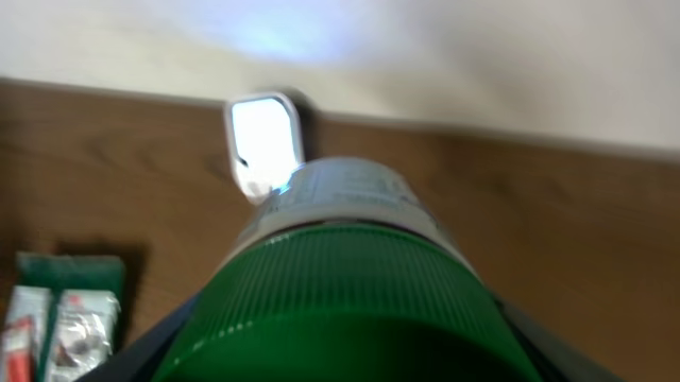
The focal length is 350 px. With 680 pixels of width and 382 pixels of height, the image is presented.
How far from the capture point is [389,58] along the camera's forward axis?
0.408 metres

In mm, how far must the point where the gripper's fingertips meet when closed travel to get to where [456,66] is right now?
379

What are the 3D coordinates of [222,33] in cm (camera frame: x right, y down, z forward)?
(-13.8, -18.9, 41.6)

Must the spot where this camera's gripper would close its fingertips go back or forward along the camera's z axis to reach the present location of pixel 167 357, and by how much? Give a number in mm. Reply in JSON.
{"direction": "back", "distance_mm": 34}

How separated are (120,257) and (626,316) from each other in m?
0.669

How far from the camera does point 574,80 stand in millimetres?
387

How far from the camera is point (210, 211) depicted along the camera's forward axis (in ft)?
1.634

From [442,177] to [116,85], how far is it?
0.549 m

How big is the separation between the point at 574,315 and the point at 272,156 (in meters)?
0.431

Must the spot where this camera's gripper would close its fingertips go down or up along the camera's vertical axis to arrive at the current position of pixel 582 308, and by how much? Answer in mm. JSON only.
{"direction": "down", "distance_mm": 115}

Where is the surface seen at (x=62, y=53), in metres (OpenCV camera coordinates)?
(-0.410, -0.203, 0.510)

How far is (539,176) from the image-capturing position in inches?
19.35

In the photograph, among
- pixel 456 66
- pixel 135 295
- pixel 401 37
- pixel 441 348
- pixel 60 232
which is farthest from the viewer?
pixel 60 232

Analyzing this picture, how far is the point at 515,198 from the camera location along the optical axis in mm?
482

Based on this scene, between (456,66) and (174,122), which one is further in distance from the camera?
(174,122)

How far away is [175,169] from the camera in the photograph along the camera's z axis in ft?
1.722

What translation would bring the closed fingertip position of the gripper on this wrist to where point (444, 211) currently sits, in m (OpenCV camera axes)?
(0.151, -0.004, 0.386)

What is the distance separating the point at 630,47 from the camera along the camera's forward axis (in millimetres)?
335

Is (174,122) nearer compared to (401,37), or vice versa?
(401,37)

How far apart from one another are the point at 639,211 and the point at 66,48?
0.841 metres

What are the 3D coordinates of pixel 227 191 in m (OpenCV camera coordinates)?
(-0.160, 0.003, 0.508)

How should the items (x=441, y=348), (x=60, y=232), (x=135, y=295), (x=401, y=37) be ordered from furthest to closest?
1. (x=60, y=232)
2. (x=135, y=295)
3. (x=401, y=37)
4. (x=441, y=348)

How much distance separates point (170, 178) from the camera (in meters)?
0.520

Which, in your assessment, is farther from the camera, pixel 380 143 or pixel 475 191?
pixel 380 143

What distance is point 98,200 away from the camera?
0.514 m

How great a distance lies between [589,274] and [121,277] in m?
0.596

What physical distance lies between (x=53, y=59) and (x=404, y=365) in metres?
0.694
